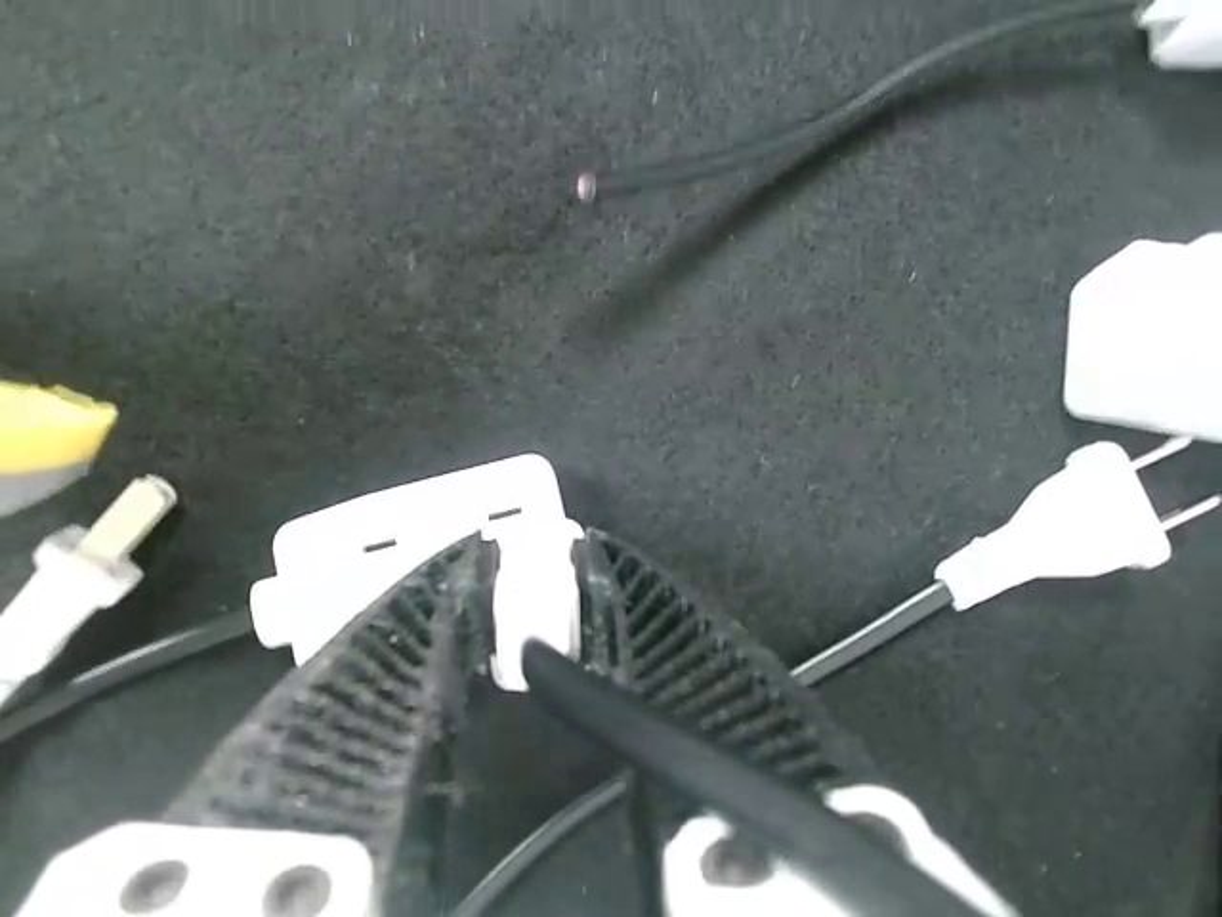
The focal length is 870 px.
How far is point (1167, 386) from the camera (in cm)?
16.1
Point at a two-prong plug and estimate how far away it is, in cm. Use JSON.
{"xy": [1060, 533], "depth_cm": 16.1}
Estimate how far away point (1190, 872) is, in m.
0.16
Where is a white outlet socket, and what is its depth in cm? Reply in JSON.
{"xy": [382, 564], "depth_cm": 14.8}
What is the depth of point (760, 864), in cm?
7.6
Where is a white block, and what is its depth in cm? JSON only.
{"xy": [1146, 344], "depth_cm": 15.9}
